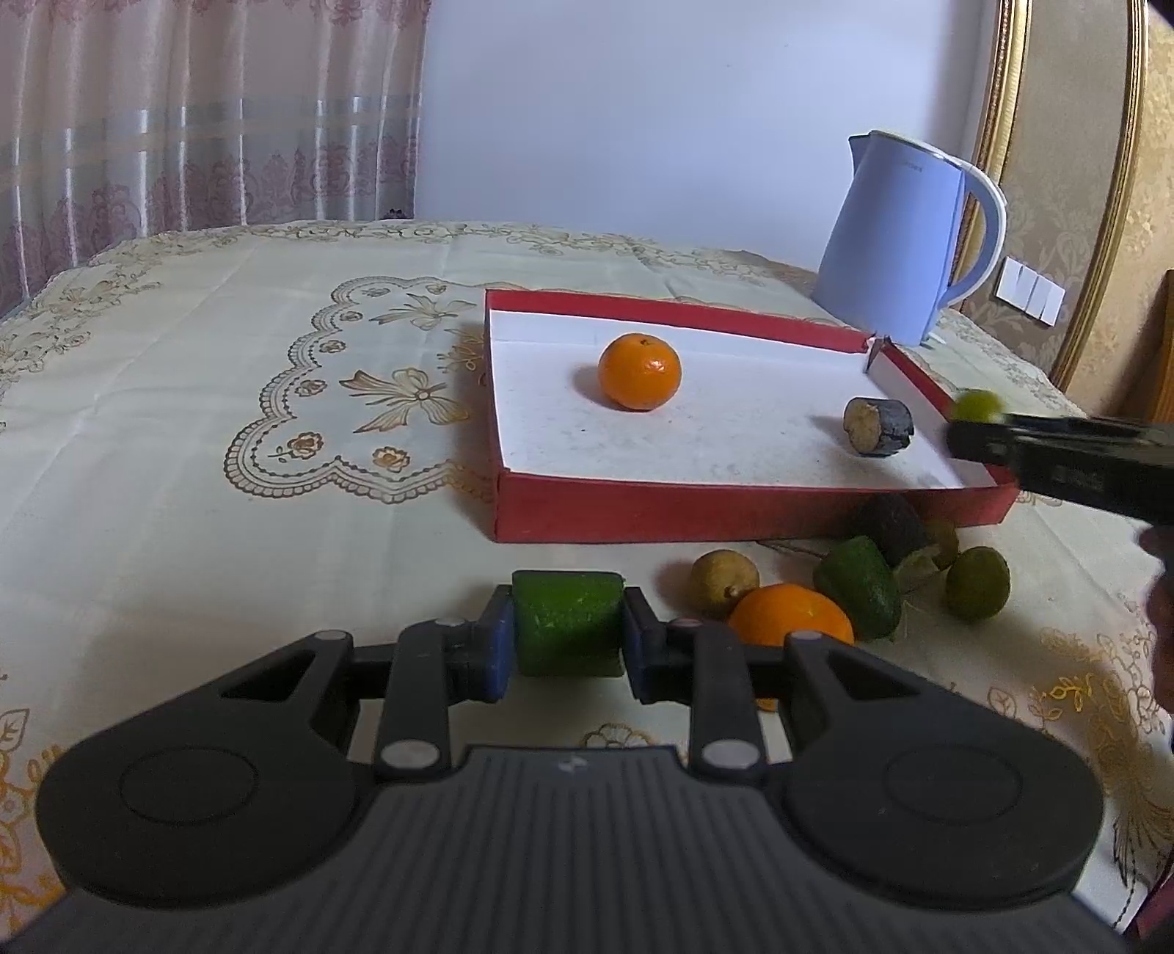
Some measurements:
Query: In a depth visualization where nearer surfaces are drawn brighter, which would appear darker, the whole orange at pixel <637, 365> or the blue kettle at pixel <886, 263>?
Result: The blue kettle.
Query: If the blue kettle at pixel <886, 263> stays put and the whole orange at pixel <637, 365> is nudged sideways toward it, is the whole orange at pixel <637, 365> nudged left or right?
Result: Right.
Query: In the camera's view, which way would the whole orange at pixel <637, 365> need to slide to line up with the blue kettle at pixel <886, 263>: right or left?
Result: Right.
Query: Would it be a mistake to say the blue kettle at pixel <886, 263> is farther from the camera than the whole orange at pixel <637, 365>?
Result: No.
